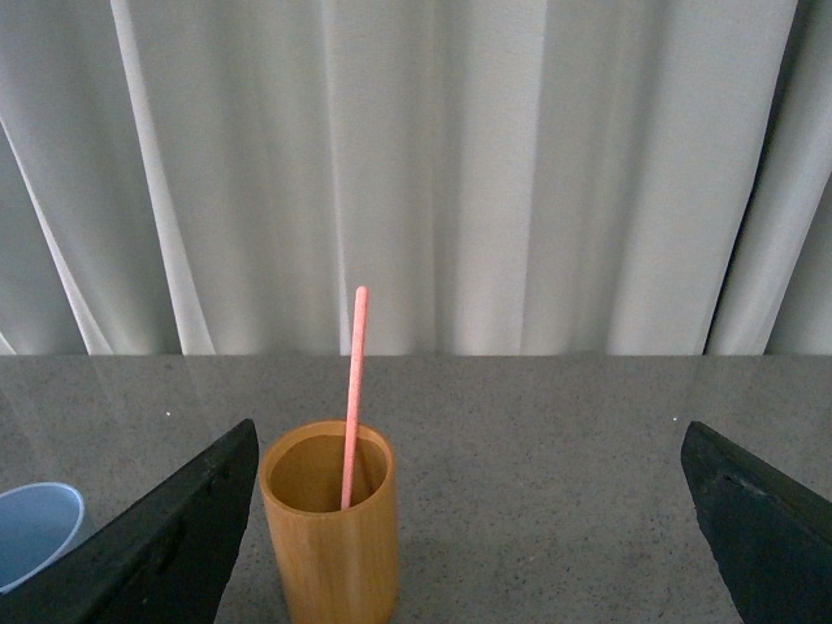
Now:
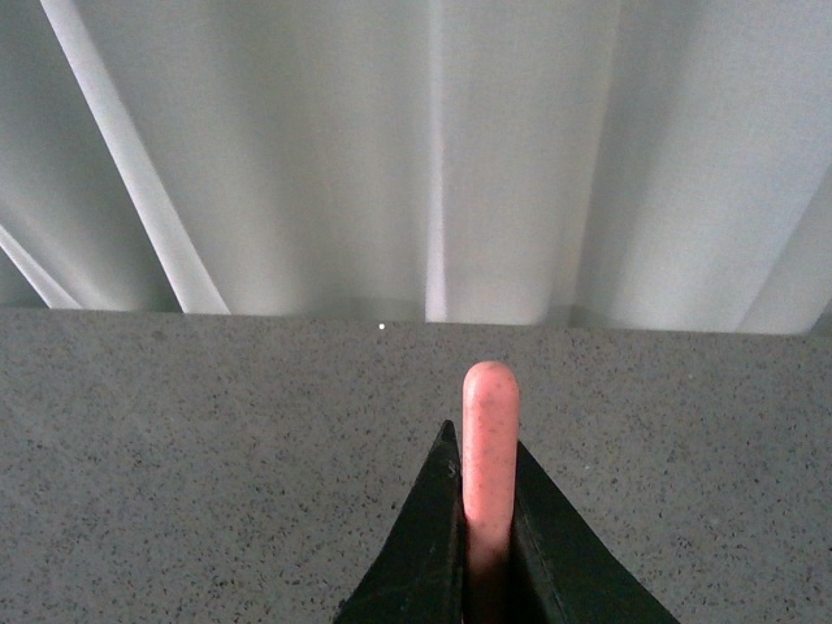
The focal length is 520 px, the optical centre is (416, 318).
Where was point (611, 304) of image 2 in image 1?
[451, 342]
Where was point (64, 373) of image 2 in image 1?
[105, 385]
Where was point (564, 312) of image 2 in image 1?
[424, 348]
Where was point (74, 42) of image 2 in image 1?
[162, 195]
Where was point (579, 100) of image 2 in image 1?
[411, 227]
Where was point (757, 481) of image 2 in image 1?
[513, 419]
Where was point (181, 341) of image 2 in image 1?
[183, 366]
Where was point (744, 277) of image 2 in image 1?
[512, 319]
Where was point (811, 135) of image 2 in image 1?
[516, 244]
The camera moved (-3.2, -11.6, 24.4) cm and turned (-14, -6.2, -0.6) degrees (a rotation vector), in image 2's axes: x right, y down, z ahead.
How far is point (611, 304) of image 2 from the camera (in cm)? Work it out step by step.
Match in image 1: (451, 342)
Lens distortion: small
Corrected for the turn = (451, 342) rotated by (14, 6.2, 0.6) degrees = (510, 214)
Parallax in x = 510 - 611 = -101 px
Pixels from centre = 510 - 416 = 94 px
Depth = (focal length * move right - pixels from centre * move ahead) / parallax = (520 * (-3.2) - 94 * 24.4) / (-101) = (-1664 - 2293.6) / (-101) = -3957.6 / (-101) = 39.2 cm
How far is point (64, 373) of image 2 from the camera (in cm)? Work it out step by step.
Match in image 1: (105, 385)
Lens distortion: small
Corrected for the turn = (105, 385) rotated by (14, 6.2, 0.6) degrees = (177, 254)
Parallax in y = 254 - 373 = -119 px
Pixels from centre = 254 - 318 = -64 px
Depth = (focal length * move down - pixels from centre * move ahead) / parallax = (520 * (-11.6) - (-64) * 24.4) / (-119) = (-6032 - (-1561.6)) / (-119) = -4470.4 / (-119) = 37.6 cm
